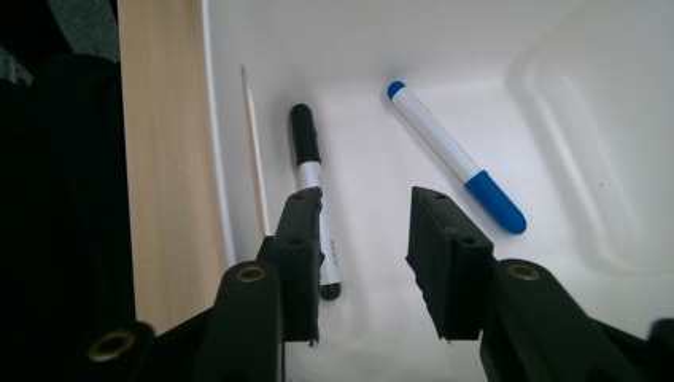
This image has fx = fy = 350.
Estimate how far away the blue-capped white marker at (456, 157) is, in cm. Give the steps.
Physical size ≈ 13.9 cm
Edge pixels: (391, 83), (522, 233)
Apparent size = sqrt((522 - 391)^2 + (233 - 83)^2) = 199 px
Distance = focal length * physical size / apparent size = 350 * 13.9 / 199 = 24.4 cm
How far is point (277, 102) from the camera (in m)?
0.233
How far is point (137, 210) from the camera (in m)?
0.237
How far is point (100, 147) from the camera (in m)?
0.292
